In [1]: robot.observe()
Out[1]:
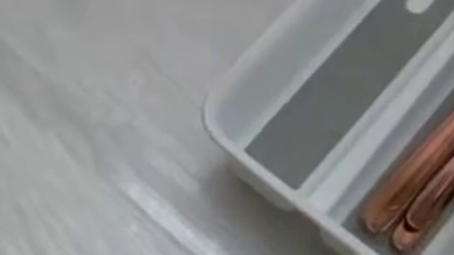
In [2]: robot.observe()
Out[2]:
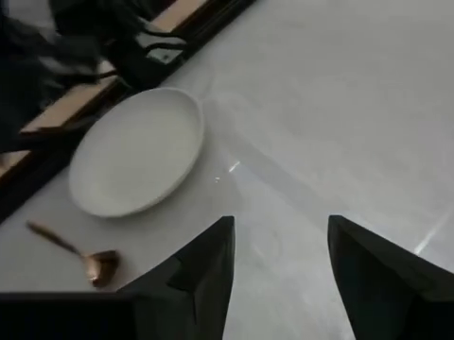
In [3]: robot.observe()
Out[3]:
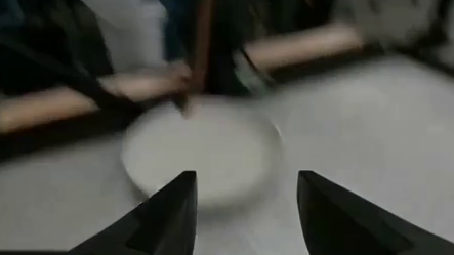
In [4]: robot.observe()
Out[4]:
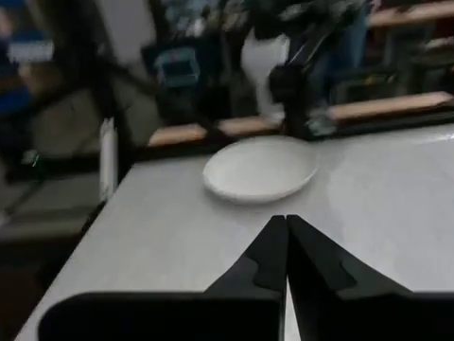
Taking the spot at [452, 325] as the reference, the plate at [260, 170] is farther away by 508 millimeters.
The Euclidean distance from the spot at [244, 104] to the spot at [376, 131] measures 2115 millimeters.
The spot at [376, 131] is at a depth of 597 millimeters.
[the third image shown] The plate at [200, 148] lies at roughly 432 millimeters from the camera.
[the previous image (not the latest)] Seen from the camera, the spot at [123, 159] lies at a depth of 390 millimeters.
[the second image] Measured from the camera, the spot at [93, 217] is 398 millimeters away.
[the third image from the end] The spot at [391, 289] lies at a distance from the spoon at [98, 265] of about 330 millimeters.
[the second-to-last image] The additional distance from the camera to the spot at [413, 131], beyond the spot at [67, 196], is 81 millimeters.
